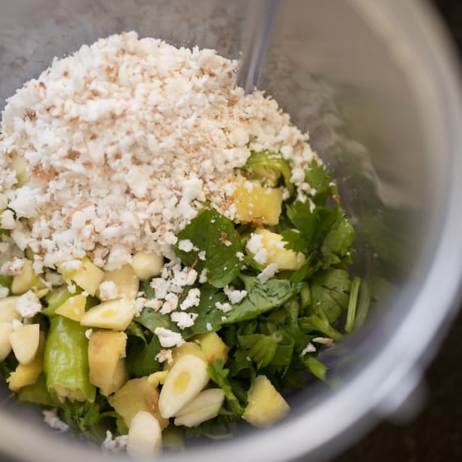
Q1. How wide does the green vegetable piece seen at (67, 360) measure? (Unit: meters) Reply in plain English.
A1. Approximately 0.010m.

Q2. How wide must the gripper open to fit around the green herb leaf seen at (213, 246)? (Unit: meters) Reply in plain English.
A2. About 0.018m across.

